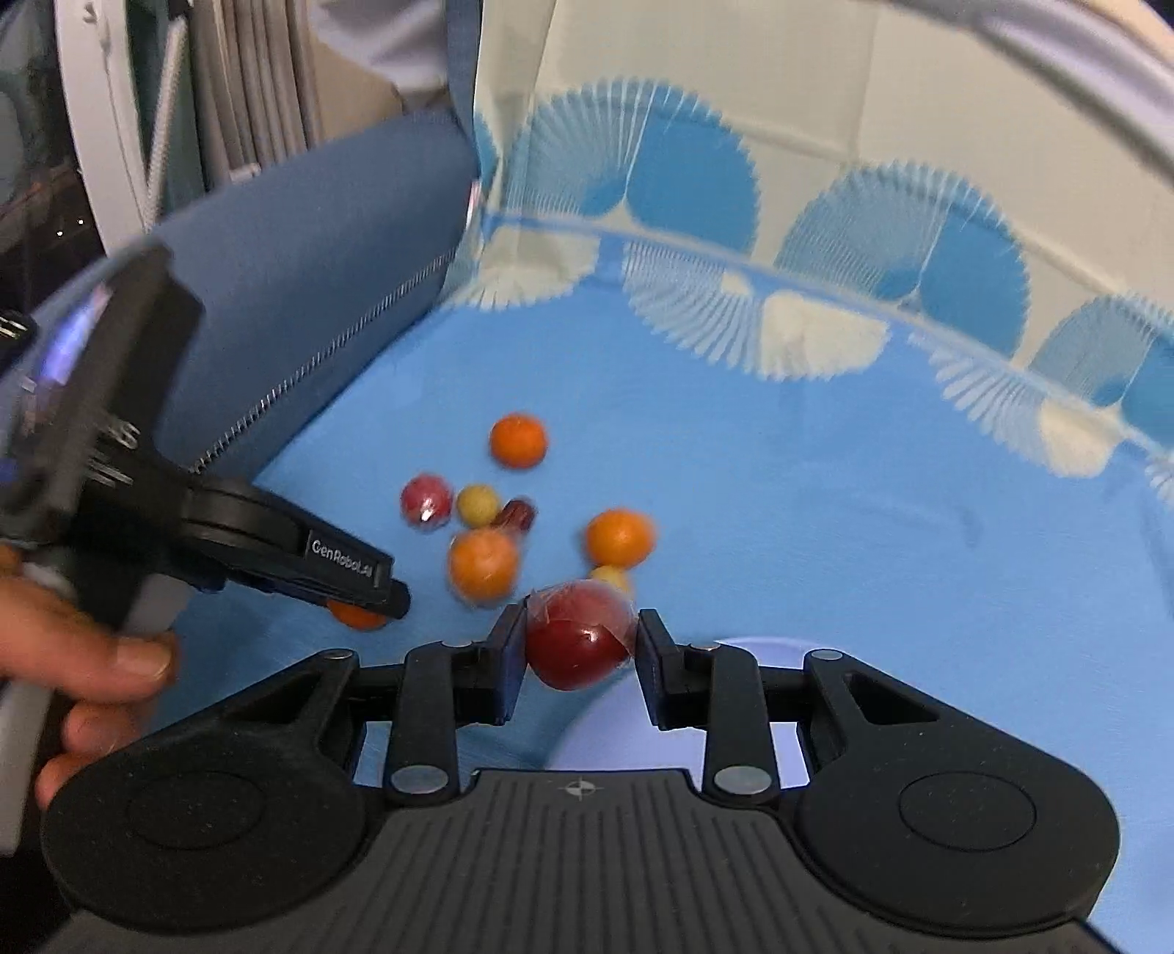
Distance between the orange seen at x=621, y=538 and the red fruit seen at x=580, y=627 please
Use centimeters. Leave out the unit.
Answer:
16.7
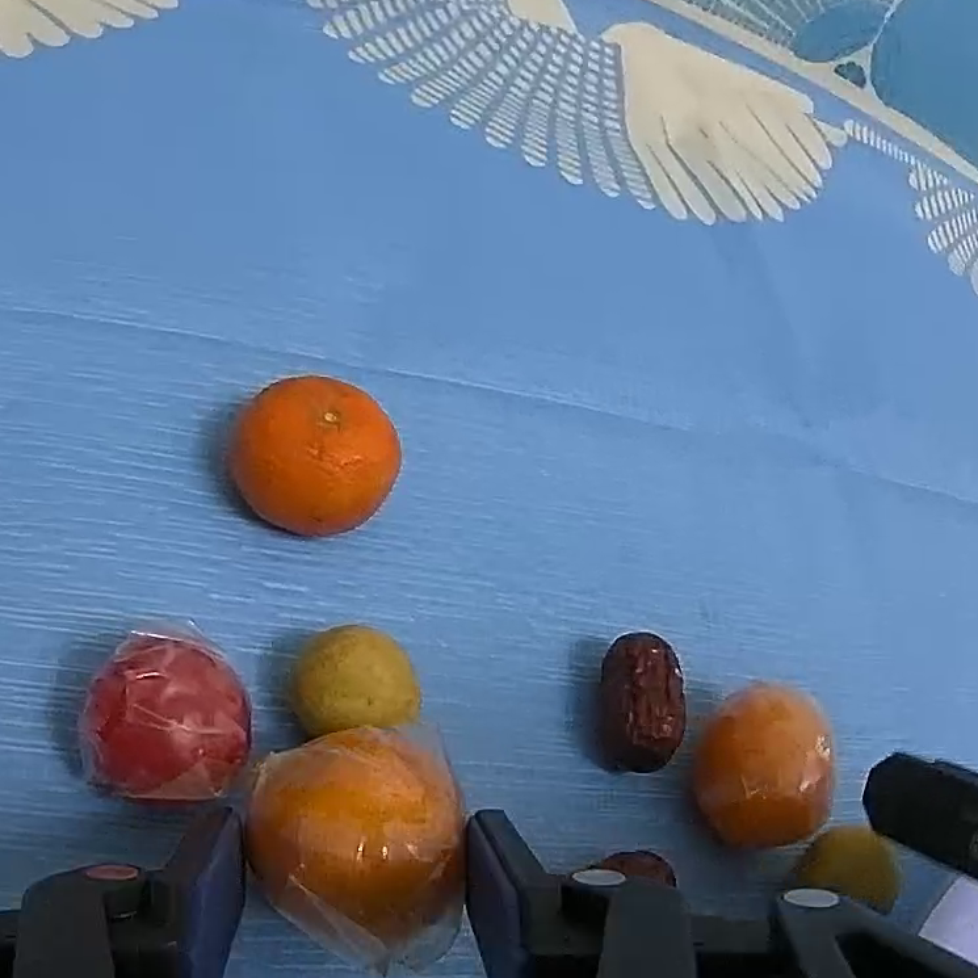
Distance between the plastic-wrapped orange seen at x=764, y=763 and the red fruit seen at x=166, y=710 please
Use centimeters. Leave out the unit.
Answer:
13.4
